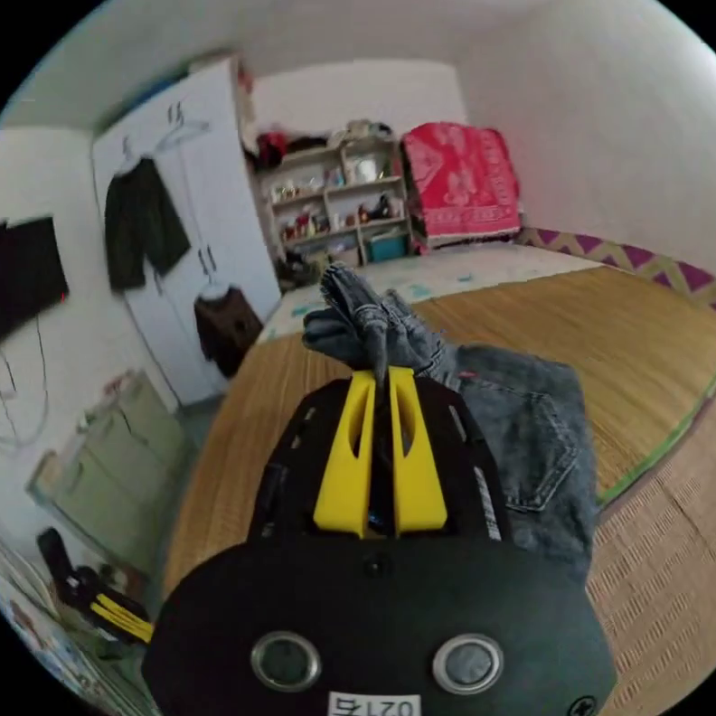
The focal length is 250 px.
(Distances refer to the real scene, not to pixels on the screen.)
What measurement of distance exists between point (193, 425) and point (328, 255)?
6.003ft

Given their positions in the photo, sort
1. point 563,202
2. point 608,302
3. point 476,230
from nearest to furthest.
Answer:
point 608,302
point 563,202
point 476,230

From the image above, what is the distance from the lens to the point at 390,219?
1.899m

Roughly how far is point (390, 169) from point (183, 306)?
6.351 feet

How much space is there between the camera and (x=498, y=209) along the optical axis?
1.600m

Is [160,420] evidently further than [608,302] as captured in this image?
Yes

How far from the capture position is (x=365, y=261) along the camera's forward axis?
2072 mm

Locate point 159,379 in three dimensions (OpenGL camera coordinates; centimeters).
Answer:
(-178.0, -16.8, -191.9)

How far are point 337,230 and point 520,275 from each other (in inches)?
55.64

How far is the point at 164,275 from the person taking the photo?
1528mm

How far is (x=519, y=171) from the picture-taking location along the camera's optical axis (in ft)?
4.695

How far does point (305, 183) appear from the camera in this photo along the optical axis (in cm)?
182.5

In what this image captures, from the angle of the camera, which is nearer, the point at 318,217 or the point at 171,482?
the point at 171,482

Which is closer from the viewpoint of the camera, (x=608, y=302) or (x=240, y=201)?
(x=608, y=302)

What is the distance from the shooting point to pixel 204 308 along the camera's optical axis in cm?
167.9

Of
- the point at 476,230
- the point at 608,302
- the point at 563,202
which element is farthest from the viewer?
the point at 476,230

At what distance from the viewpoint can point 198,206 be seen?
1347 mm

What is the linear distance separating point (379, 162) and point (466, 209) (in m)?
0.830

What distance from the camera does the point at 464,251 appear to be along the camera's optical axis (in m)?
1.721

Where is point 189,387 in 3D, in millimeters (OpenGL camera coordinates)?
(-1491, -241, -1998)

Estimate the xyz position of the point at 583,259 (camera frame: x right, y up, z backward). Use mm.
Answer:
(1405, 654, -1152)

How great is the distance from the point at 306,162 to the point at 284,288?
108.6cm

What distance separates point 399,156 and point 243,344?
1.880 meters
